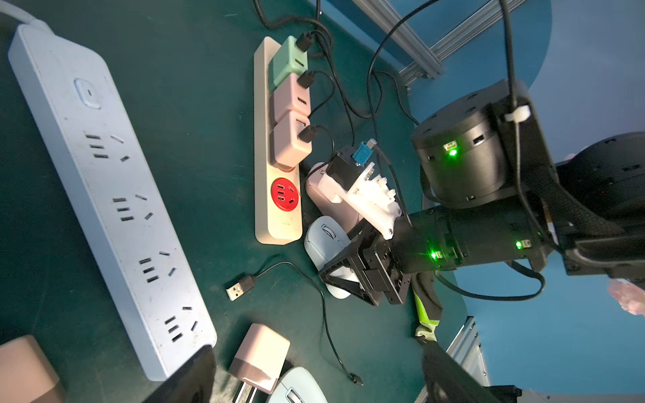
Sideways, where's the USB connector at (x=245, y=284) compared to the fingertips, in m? Estimate: 0.072 m left.
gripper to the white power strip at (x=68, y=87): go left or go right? Left, that's it.
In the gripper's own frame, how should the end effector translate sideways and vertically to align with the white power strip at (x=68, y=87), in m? Go 0.162 m left and 0.093 m up.
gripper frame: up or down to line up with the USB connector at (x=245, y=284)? Shift down.
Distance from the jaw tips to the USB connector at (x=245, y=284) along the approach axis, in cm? Close to 10.9 cm.
